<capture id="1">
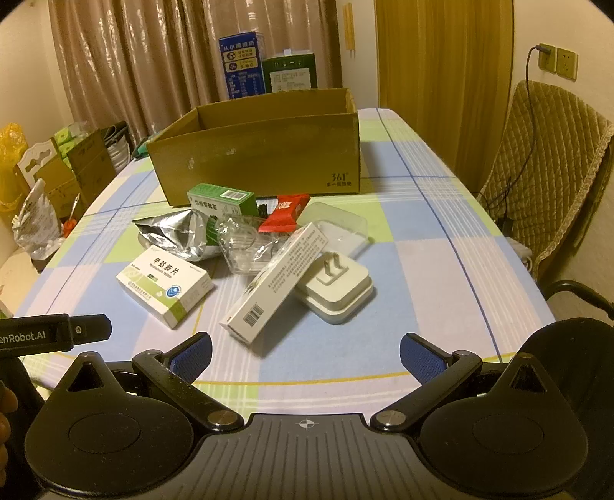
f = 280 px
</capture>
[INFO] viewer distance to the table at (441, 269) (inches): 11.8
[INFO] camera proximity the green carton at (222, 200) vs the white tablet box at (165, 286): white tablet box
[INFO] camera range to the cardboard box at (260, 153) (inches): 15.3
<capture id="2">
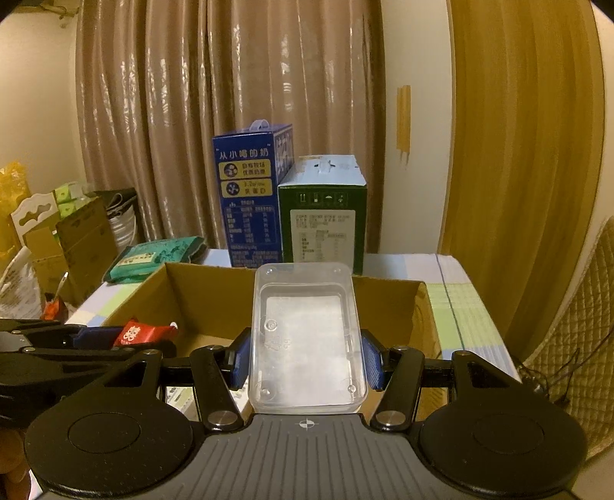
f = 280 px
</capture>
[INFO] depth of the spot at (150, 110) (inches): 47.3
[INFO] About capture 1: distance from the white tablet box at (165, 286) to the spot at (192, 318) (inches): 1.9
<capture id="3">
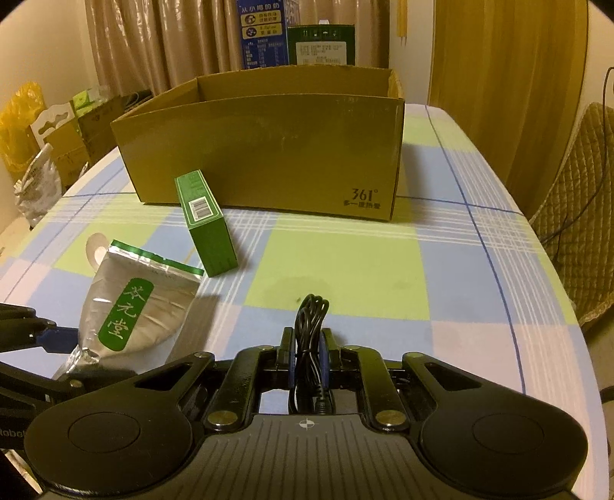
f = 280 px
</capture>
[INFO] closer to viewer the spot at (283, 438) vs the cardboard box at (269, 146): spot at (283, 438)
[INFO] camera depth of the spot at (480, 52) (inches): 17.8
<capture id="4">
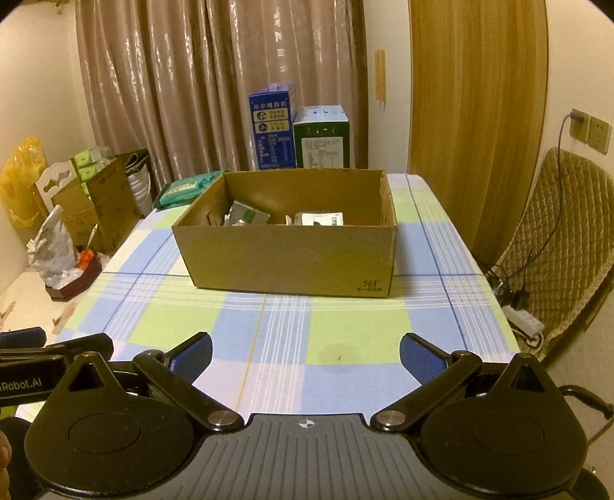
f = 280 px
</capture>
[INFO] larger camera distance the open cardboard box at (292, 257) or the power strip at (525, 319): power strip
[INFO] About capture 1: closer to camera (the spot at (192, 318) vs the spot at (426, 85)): spot at (192, 318)
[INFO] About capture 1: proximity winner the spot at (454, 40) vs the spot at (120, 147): spot at (454, 40)
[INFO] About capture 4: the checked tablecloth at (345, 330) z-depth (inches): 15.4
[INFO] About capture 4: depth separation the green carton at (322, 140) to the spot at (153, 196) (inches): 42.0
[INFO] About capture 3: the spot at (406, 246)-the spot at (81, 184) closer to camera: spot at (406, 246)
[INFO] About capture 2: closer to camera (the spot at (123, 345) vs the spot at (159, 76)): spot at (123, 345)
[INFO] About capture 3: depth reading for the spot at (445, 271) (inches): 9.3
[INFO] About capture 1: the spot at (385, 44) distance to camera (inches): 24.4
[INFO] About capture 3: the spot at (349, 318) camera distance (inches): 8.2
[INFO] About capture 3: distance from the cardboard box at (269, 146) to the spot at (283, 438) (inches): 9.9
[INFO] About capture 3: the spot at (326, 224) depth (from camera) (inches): 11.4
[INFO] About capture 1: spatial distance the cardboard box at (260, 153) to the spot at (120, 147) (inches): 58.6
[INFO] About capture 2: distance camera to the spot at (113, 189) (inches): 59.2
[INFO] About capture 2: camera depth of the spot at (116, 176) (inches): 57.5
